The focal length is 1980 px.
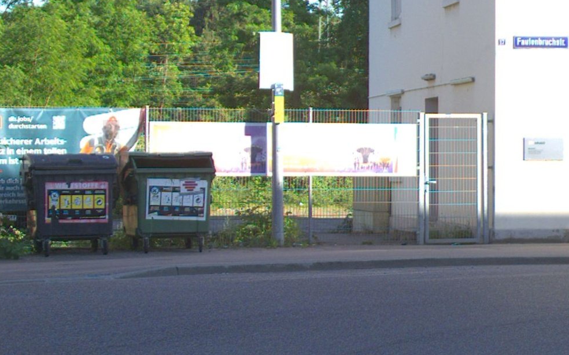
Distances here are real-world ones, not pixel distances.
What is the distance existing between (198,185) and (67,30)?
25459mm

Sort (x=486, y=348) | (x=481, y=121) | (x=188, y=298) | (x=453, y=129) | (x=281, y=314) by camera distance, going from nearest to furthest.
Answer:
(x=486, y=348) → (x=281, y=314) → (x=188, y=298) → (x=481, y=121) → (x=453, y=129)

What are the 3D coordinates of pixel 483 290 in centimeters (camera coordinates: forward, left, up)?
(2226, -225, -127)

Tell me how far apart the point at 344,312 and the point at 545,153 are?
12.8 meters

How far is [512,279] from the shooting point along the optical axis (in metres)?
24.1

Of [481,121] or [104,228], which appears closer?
[104,228]

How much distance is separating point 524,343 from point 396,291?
534cm

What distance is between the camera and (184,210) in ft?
94.0

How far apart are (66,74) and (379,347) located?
38.6 metres

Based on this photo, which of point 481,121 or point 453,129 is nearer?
point 481,121

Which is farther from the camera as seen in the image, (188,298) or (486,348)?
(188,298)

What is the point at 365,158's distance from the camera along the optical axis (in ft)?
100.0

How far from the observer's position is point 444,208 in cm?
3084

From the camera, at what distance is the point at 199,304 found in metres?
19.3

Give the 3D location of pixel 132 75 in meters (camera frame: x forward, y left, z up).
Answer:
(64.44, 4.92, 3.27)

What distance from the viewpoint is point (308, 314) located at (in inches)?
722

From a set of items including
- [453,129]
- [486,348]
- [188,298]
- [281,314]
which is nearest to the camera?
[486,348]

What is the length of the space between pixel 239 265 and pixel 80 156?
5.34 m

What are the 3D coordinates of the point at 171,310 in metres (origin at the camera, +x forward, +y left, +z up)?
(18.56, 1.06, -1.24)

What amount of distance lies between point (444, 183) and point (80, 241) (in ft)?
19.8

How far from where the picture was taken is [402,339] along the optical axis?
1641cm

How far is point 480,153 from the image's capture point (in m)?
33.1

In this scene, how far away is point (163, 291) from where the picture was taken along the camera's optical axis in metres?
20.8
